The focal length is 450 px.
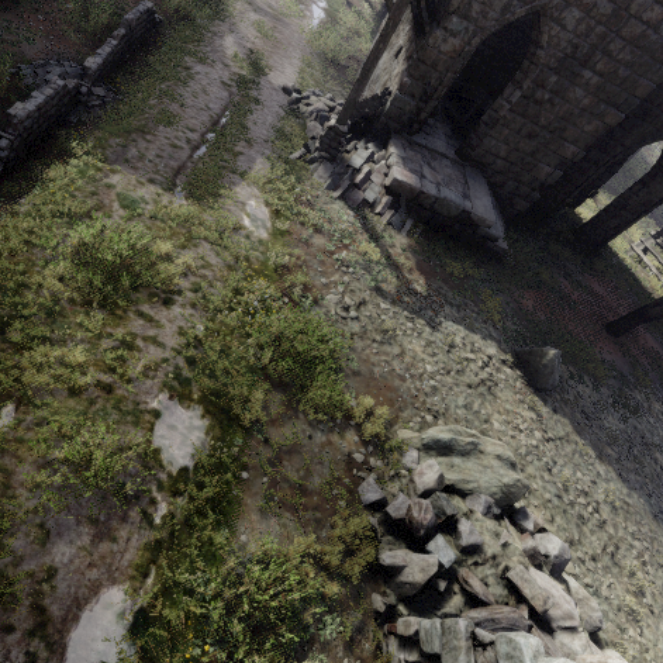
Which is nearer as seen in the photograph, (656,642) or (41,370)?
(41,370)

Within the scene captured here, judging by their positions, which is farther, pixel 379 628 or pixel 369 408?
pixel 369 408

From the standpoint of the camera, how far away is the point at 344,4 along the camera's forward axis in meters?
23.4

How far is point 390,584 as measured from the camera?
6.40 meters

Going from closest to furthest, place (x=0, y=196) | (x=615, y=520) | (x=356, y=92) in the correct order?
(x=0, y=196), (x=615, y=520), (x=356, y=92)

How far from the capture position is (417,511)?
6.73m

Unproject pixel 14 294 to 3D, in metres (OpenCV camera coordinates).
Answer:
(-4.69, -0.54, 6.25)

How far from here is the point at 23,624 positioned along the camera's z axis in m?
4.15

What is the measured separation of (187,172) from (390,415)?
6.91 metres

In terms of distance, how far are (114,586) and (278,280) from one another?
20.3 ft

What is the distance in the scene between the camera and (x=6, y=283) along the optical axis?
624cm

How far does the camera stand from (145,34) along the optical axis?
42.1ft

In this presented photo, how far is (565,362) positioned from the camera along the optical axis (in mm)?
12845

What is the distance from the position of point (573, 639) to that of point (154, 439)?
6672 mm

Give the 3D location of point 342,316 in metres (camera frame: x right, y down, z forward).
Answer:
(0.19, -0.31, 9.56)

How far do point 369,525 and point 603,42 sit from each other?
1306cm

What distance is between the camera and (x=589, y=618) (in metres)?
7.63

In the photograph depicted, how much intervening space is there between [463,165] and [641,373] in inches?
328

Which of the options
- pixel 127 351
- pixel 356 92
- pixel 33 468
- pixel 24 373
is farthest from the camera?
pixel 356 92

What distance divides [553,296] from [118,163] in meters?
13.1

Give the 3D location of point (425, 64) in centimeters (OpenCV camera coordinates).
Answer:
(243, -709, 1260)

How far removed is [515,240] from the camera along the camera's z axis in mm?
16479

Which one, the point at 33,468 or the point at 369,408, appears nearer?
the point at 33,468
